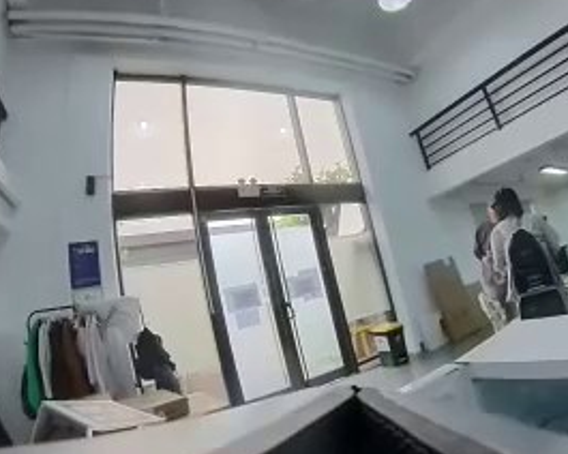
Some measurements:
Do you think pixel (406, 46) or pixel (442, 337) is closer to the camera?
pixel (442, 337)
Do you think pixel (251, 375) or pixel (423, 33) is closer to the camera?
pixel (251, 375)
Do you think pixel (303, 131) or pixel (389, 384) is closer to the camera?
pixel (389, 384)
Let me know the depth of pixel (198, 127). I need it in metres. Digits only.
4.41
Please compute the straight-line distance between pixel (251, 375) and pixel (442, 337). I need it in metres. Digits only.
2.92
